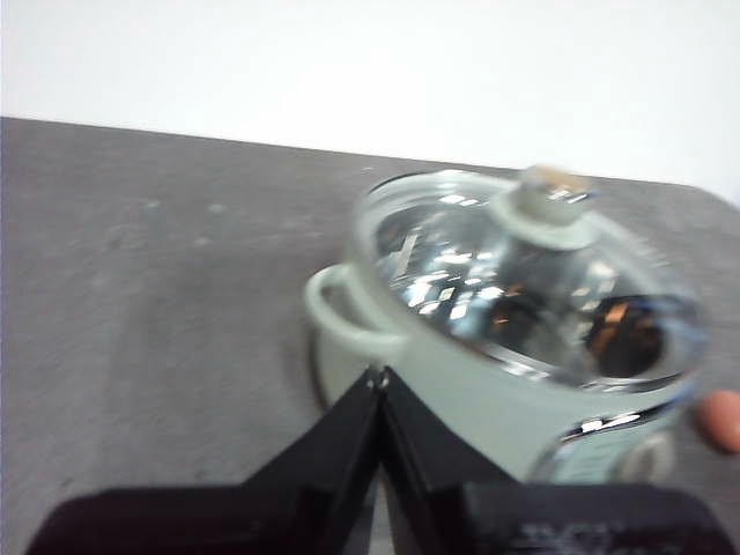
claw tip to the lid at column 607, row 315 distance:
32.3 cm.
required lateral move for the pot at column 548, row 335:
Right.
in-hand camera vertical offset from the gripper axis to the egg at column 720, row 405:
Down 18.6 cm.
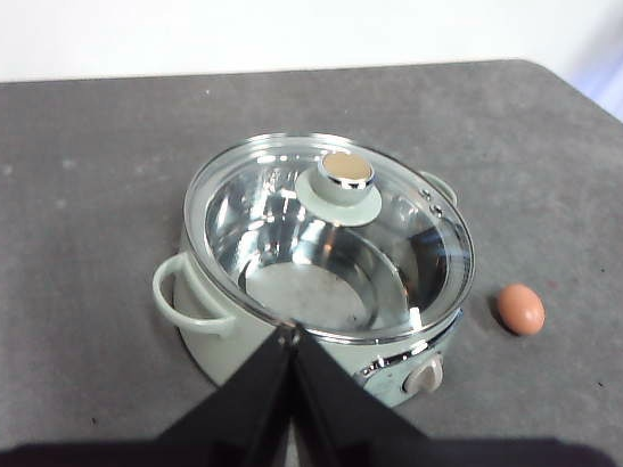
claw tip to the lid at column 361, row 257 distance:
38.6 cm.
